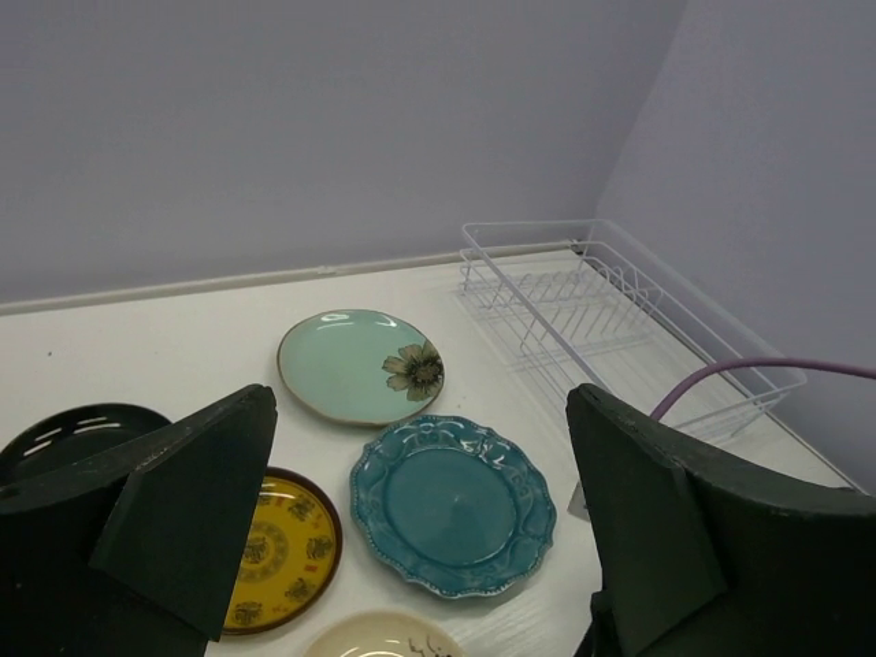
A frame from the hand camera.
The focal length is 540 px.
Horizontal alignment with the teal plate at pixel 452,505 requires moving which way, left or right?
Right
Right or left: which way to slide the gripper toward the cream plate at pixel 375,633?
Left
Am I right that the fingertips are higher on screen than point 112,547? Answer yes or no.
Yes
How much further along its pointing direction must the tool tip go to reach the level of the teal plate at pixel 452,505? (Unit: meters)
0.121 meters
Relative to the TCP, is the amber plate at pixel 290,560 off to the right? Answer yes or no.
No
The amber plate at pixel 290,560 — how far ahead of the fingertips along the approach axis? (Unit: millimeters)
56 millimeters
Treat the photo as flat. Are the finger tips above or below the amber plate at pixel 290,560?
Above
